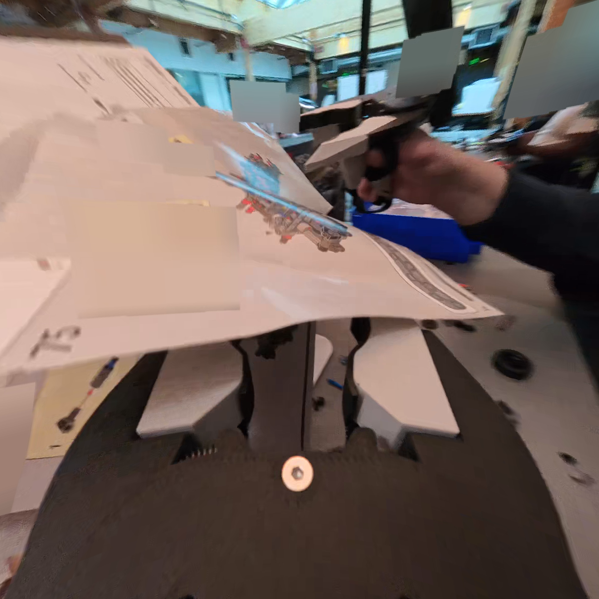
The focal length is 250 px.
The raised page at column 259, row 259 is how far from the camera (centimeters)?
It's roughly 10.8 centimeters from the lens.

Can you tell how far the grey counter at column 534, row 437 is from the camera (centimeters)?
Roughly 27.6 centimeters.

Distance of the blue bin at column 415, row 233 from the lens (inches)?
It's about 22.3 inches away.

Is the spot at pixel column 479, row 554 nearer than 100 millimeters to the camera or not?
yes

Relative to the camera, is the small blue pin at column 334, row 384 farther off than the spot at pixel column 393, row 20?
no

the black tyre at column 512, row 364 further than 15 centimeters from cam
yes

